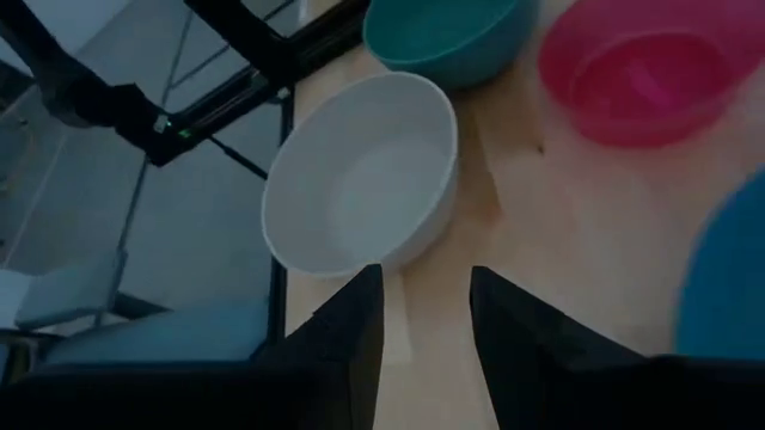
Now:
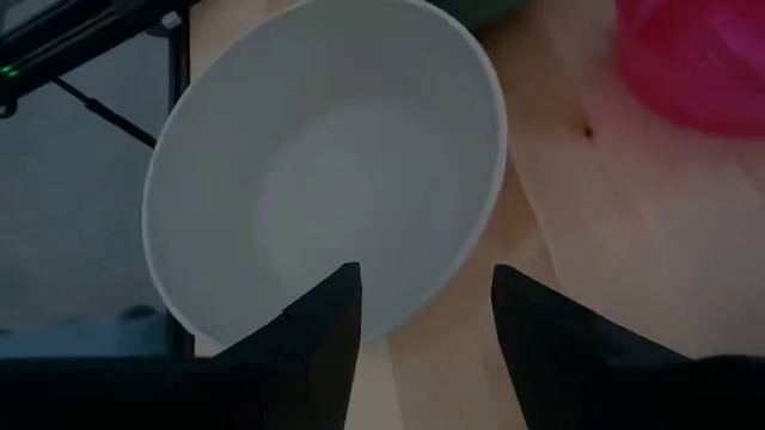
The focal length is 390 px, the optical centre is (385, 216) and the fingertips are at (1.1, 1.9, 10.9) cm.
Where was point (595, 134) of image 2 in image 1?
[545, 151]
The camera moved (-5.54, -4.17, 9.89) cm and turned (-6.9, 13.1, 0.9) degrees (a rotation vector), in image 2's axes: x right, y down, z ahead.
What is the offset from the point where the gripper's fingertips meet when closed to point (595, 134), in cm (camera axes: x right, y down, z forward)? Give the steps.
Same point in image 1: (545, 151)
Lens distortion: small
With the camera's turn undone = (545, 151) rotated by (6.9, -13.1, -0.9) degrees = (450, 105)
Disparity in x = 450 - 595 = -145 px
Pixels from centre = 450 - 385 = 65 px
Depth = (focal length × move right - pixels from centre × move ahead) / disparity = (390 × (-5.54) - 65 × 9.89) / (-145) = (-2160.6 - 642.85) / (-145) = -2803.45 / (-145) = 19.3 cm
Right of the camera = (x - centre x) × depth / focal length = (595 - 385) × 19.3 / 390 = 10.4 cm
Down from the camera = (y - centre y) × depth / focal length = (134 - 216) × 19.3 / 390 = -4.1 cm
From the fingertips = (right, down, depth) - fingertips = (10.4, -4.1, 19.3) - (1.1, 1.9, 10.9) = (9.3, -6.0, 8.4) cm
Between the fingers? no
